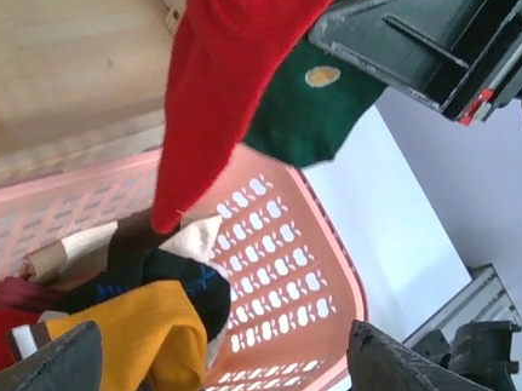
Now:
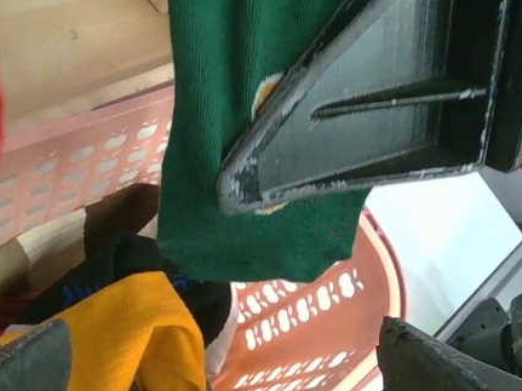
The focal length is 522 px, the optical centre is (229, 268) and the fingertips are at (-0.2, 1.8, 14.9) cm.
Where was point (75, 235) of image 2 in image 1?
[104, 241]
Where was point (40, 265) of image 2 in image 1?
[74, 263]
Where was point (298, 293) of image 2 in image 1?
[281, 309]
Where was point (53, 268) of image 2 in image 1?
[85, 266]
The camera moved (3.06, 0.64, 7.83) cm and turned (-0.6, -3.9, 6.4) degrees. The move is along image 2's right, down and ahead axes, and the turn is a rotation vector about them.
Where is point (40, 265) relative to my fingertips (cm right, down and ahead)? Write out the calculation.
Match in image 1: (74, 263)
Lens distortion: small
With the camera's turn undone = (74, 263) rotated by (0.6, 3.9, -6.4) degrees = (112, 273)
Shift in x = 112 - 40 = 72 px
Pixels from centre = 112 - 229 = -117 px
Depth = (focal length * move right - pixels from centre * move ahead) / shift = (522 * 3.06 - (-117) * 7.83) / 72 = (1597.32 - (-916.11)) / 72 = 2513.43 / 72 = 34.9 cm
Right of the camera = (x - centre x) * depth / focal length = (40 - 229) * 34.9 / 522 = -12.6 cm
Down from the camera = (y - centre y) * depth / focal length = (265 - 268) * 34.9 / 522 = -0.2 cm
From the fingertips = (right, down, depth) - fingertips = (-12.6, -0.2, 34.9) - (-0.2, 1.8, 14.9) = (-12.4, -2.0, 20.0) cm
Is that point where the fingertips would close? no
